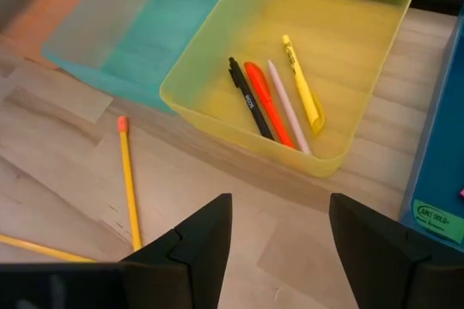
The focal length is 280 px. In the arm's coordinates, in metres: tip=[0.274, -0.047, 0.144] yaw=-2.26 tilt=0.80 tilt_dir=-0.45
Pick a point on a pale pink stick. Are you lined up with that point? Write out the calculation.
Pale pink stick: pixel (292, 118)
Where the gripper would land, going straight down: (313, 244)
Offset right in the image ≈ -0.012 m
Offset up in the image ≈ 0.128 m
Image right, in the arm's axes = (cos(yaw), sin(yaw)) = (cos(-2.26), sin(-2.26)) = (-0.636, -0.772)
Image up, in the arm's axes = (-sin(yaw), cos(yaw)) = (0.772, -0.636)
Move = offset right × image right + offset up × image up = -0.012 × (-0.636, -0.772) + 0.128 × (0.772, -0.636) = (0.106, -0.072) m
Goal = tip + move = (0.274, -0.047) + (0.106, -0.072) = (0.380, -0.119) m
Distance to move = √(0.106² + (-0.072)²) = 0.128 m
Lined up (within 0.02 m)? 0.128 ≥ 0.02, so no
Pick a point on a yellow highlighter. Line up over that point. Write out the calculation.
Yellow highlighter: pixel (311, 103)
Where the gripper would land, going straight down: (313, 244)
Offset right in the image ≈ 0.009 m
Offset up in the image ≈ 0.143 m
Image right, in the arm's axes = (cos(yaw), sin(yaw)) = (cos(-2.26), sin(-2.26)) = (-0.636, -0.772)
Image up, in the arm's axes = (-sin(yaw), cos(yaw)) = (0.772, -0.636)
Move = offset right × image right + offset up × image up = 0.009 × (-0.636, -0.772) + 0.143 × (0.772, -0.636) = (0.105, -0.098) m
Goal = tip + move = (0.274, -0.047) + (0.105, -0.098) = (0.379, -0.145) m
Distance to move = √(0.105² + (-0.098)²) = 0.144 m
Already lined up (within 0.02 m)? 0.144 ≥ 0.02, so no
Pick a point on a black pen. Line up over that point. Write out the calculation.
Black pen: pixel (239, 80)
Where the gripper would land, going straight down: (313, 244)
Offset right in the image ≈ -0.072 m
Offset up in the image ≈ 0.187 m
Image right, in the arm's axes = (cos(yaw), sin(yaw)) = (cos(-2.26), sin(-2.26)) = (-0.636, -0.772)
Image up, in the arm's axes = (-sin(yaw), cos(yaw)) = (0.772, -0.636)
Move = offset right × image right + offset up × image up = -0.072 × (-0.636, -0.772) + 0.187 × (0.772, -0.636) = (0.190, -0.063) m
Goal = tip + move = (0.274, -0.047) + (0.190, -0.063) = (0.464, -0.110) m
Distance to move = √(0.190² + (-0.063)²) = 0.200 m
Already lined up (within 0.02 m)? 0.200 ≥ 0.02, so no
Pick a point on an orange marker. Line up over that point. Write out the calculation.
Orange marker: pixel (254, 72)
Where the gripper would land, going straight down: (313, 244)
Offset right in the image ≈ -0.053 m
Offset up in the image ≈ 0.193 m
Image right, in the arm's axes = (cos(yaw), sin(yaw)) = (cos(-2.26), sin(-2.26)) = (-0.636, -0.772)
Image up, in the arm's axes = (-sin(yaw), cos(yaw)) = (0.772, -0.636)
Move = offset right × image right + offset up × image up = -0.053 × (-0.636, -0.772) + 0.193 × (0.772, -0.636) = (0.183, -0.082) m
Goal = tip + move = (0.274, -0.047) + (0.183, -0.082) = (0.457, -0.129) m
Distance to move = √(0.183² + (-0.082)²) = 0.201 m
Already lined up (within 0.02 m)? 0.201 ≥ 0.02, so no
